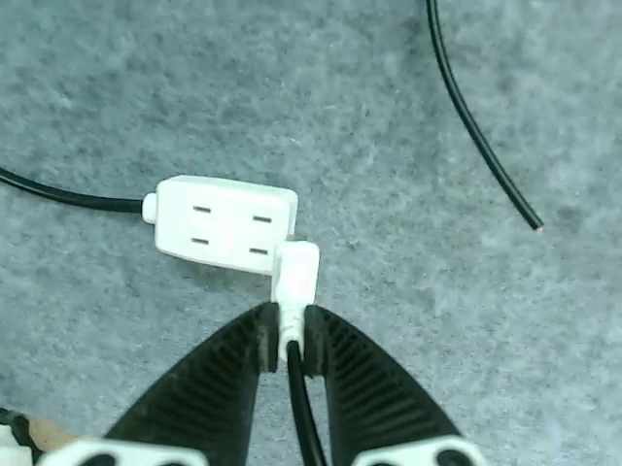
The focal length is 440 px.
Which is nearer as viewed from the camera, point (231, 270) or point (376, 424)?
point (376, 424)

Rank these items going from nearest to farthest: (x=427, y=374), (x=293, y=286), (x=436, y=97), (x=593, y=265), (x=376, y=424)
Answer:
1. (x=376, y=424)
2. (x=293, y=286)
3. (x=436, y=97)
4. (x=593, y=265)
5. (x=427, y=374)

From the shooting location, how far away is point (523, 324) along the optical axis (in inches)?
7.40

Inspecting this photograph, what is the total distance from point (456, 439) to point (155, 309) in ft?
0.482

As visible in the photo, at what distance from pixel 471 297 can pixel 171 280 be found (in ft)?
0.414

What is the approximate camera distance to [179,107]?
157mm

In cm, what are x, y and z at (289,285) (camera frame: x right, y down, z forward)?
(-1.0, 1.6, 13.2)

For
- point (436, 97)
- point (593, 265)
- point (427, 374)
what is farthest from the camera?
point (427, 374)

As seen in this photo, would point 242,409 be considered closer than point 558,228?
Yes

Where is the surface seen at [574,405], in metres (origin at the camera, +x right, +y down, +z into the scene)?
(0.116, 0.079, 0.202)

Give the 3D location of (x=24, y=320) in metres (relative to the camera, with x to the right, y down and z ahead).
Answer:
(-0.132, 0.039, 0.195)

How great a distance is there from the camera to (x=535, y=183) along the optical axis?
0.535ft

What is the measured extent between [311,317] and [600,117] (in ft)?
0.405

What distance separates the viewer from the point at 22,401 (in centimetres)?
21.2

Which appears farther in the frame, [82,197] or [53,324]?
[53,324]

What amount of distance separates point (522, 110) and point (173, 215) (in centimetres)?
12.8

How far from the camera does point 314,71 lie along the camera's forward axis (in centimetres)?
15.2

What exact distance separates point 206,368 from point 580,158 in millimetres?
146

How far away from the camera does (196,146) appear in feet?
0.534

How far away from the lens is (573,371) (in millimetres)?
196

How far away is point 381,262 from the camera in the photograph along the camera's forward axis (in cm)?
17.9

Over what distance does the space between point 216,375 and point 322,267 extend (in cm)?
8.9

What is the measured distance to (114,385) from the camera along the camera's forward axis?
20.5cm
